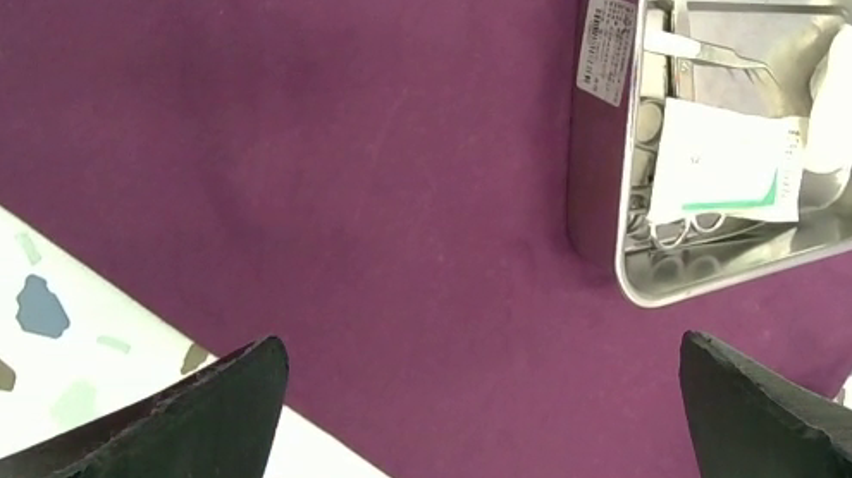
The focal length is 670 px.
1. sideways offset the small white label seen at (610,16) vs gripper
[inches] Reply in plain English.
My estimate is 1.7 inches to the right.
2. Tool tip moves 9 inches along its heading. Still short of the small white label seen at (610,16) afterwards?
No
